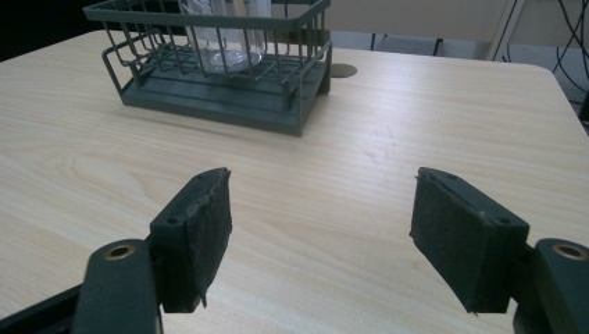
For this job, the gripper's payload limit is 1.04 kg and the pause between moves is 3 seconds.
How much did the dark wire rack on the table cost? Can't tell from the photo.
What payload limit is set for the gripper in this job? 1.04 kg
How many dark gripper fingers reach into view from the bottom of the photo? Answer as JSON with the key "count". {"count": 2}
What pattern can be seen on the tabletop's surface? It has a pale wood-grain pattern of fine streaks.
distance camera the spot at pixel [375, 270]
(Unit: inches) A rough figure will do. 7 in
